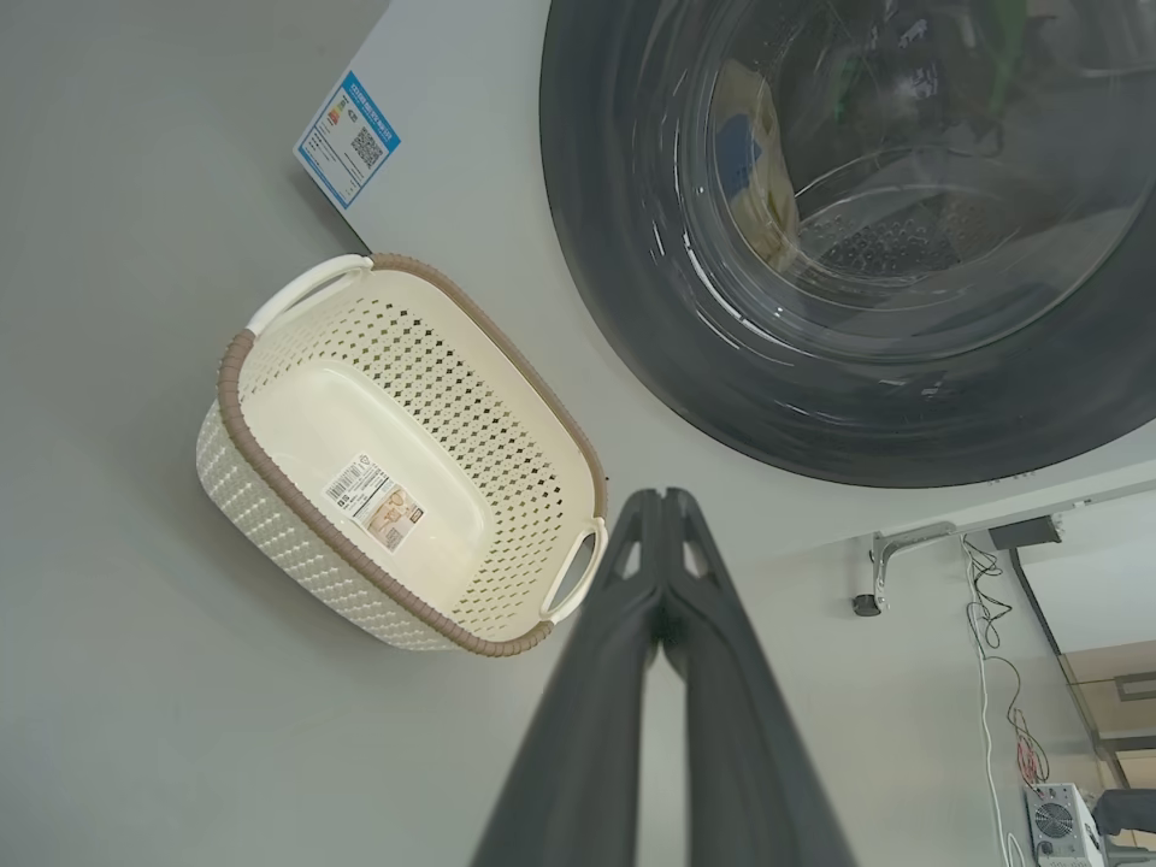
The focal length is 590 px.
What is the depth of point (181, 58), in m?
0.524
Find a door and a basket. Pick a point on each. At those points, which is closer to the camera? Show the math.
Door: pixel (636, 300), depth ≈ 46.0 cm
Basket: pixel (251, 470), depth ≈ 33.7 cm
Depths: 33.7 < 46.0
Closer: basket
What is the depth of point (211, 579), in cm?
41.0
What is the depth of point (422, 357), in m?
0.531
